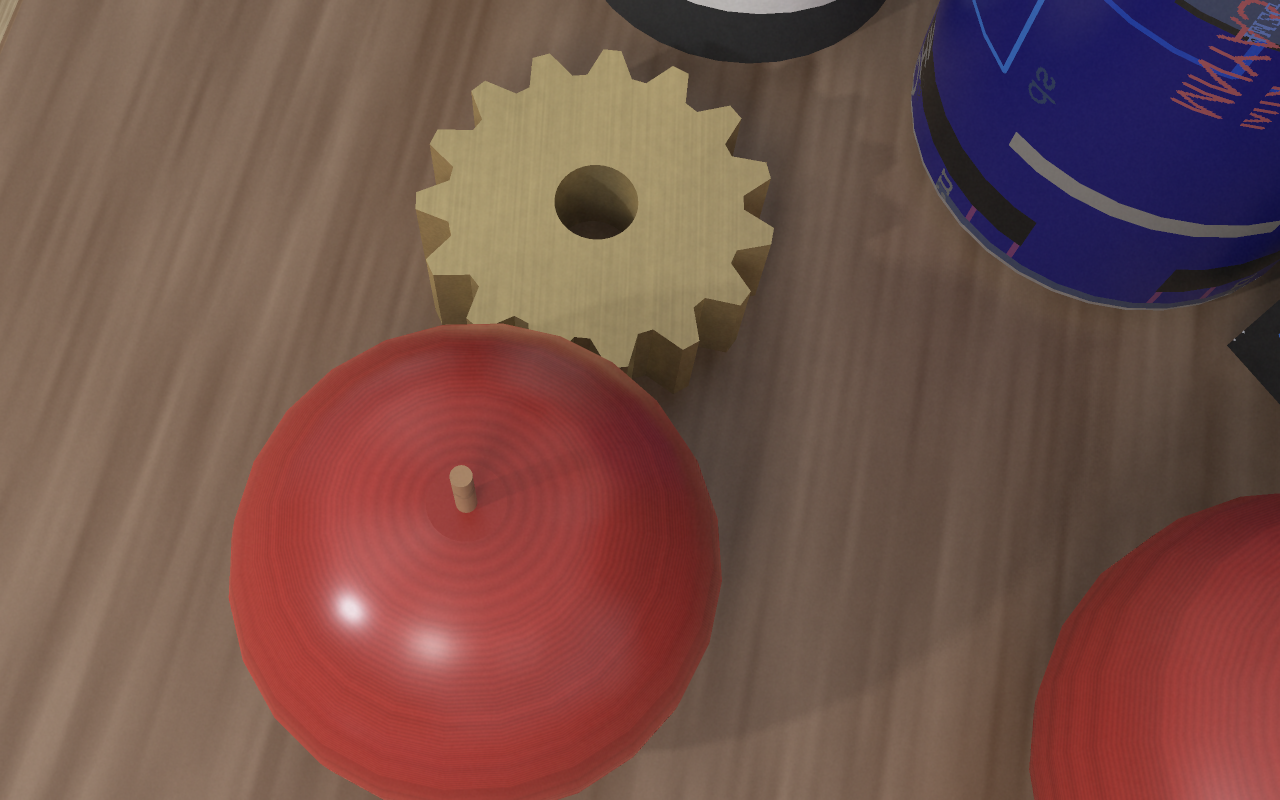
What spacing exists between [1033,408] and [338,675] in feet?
0.419

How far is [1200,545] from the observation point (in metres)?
0.178

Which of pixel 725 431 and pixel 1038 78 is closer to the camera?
pixel 1038 78

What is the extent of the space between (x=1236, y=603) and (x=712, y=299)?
0.290 ft

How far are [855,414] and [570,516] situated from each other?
0.271 ft

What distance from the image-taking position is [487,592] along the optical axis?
16.2cm

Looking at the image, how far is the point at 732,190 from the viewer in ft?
0.744

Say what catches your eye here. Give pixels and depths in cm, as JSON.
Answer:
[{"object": "gear", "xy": [612, 179], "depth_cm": 23.0}]

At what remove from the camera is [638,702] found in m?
0.173

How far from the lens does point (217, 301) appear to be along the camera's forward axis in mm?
236

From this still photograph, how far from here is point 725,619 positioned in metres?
0.222

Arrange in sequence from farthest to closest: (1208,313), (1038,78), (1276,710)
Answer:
(1208,313) → (1038,78) → (1276,710)

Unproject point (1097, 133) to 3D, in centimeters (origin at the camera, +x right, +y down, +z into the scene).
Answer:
(6.5, -3.8, 20.1)

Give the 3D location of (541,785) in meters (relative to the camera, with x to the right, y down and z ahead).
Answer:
(-0.012, 0.047, 0.174)

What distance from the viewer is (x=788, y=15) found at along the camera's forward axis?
0.245 metres

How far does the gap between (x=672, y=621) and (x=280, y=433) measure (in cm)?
5.5

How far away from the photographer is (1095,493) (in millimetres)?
233
